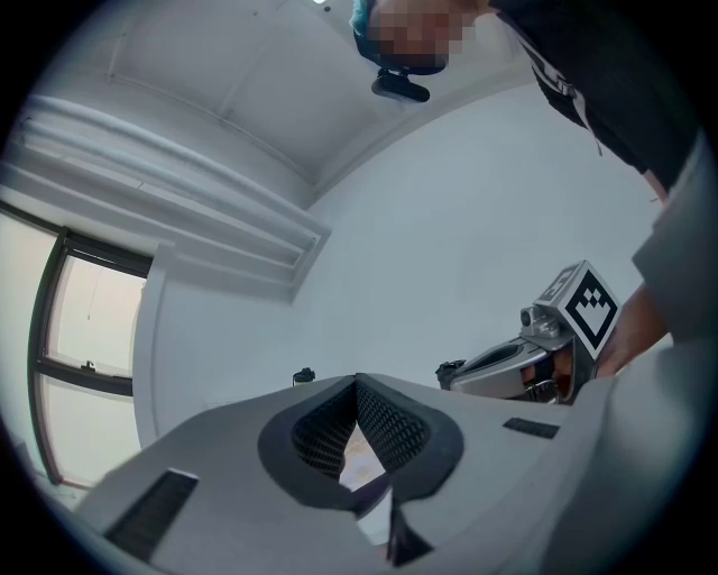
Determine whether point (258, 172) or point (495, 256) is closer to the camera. point (495, 256)
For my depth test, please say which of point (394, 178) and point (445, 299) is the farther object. point (394, 178)
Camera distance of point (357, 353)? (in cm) 87.3
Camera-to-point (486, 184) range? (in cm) 61.5
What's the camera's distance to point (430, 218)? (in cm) 77.4
